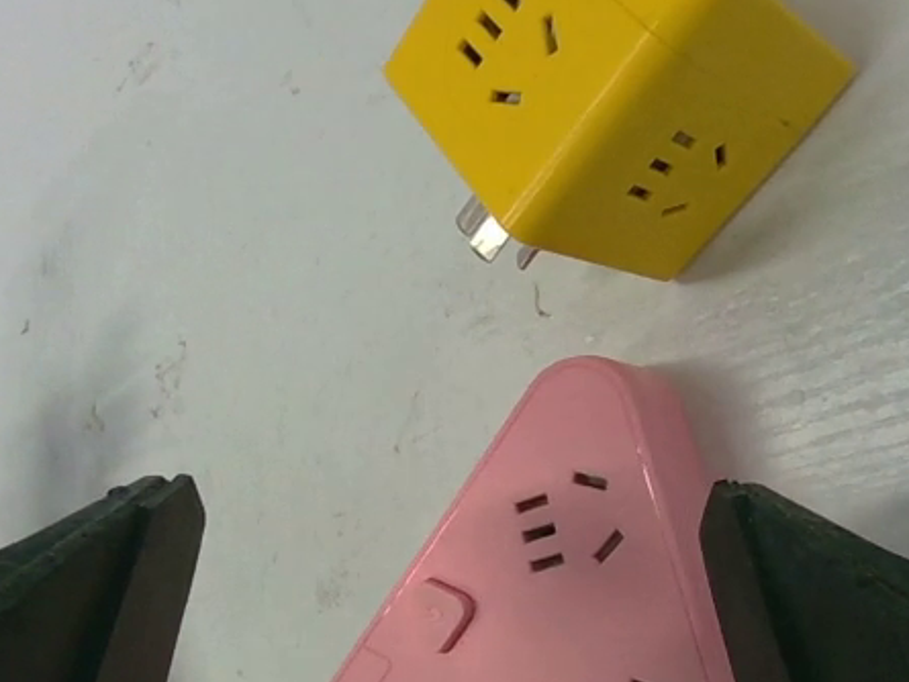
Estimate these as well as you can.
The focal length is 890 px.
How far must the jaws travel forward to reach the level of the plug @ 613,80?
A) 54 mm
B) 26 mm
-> A) 54 mm
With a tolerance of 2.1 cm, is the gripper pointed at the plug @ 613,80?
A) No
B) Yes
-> A) No
